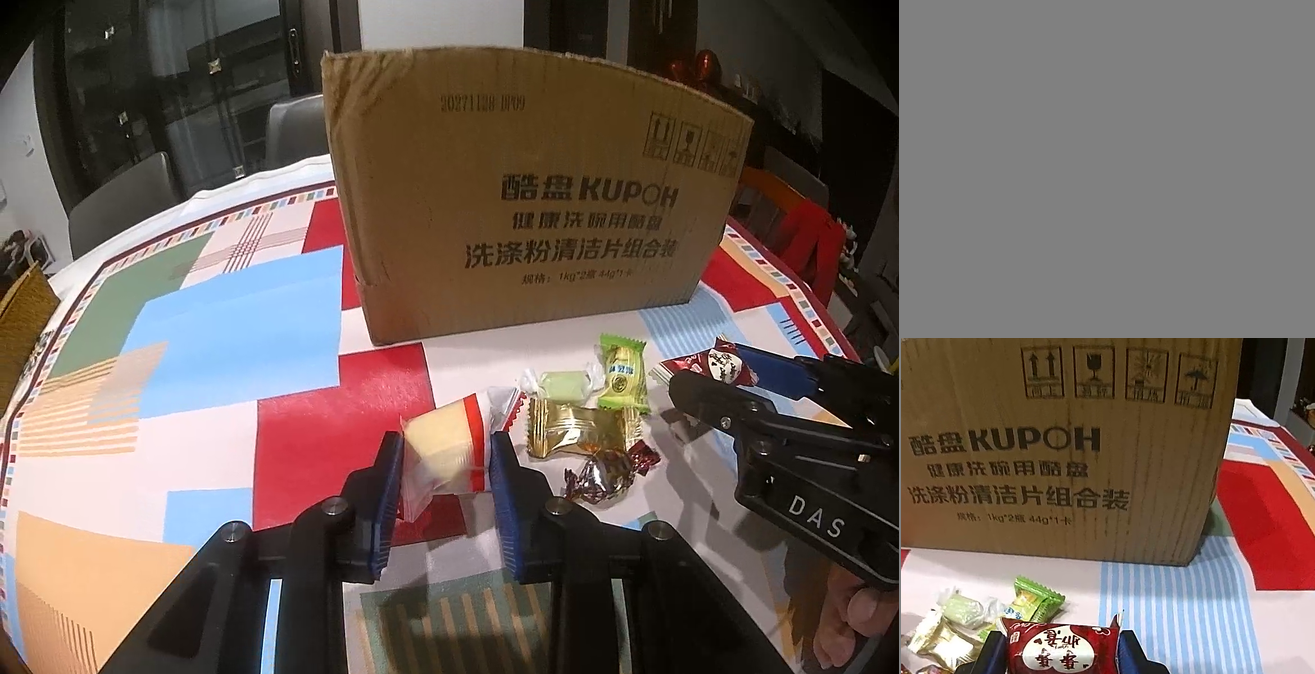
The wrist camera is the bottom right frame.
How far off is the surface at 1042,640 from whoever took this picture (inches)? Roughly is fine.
4in.
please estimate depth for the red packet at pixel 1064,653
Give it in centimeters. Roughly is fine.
9cm.
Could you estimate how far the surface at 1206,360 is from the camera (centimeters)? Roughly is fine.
11cm.
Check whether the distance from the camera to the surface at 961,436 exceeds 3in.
Yes.
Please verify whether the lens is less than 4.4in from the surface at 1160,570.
No.
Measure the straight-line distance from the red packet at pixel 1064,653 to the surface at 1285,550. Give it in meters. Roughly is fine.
0.20m.
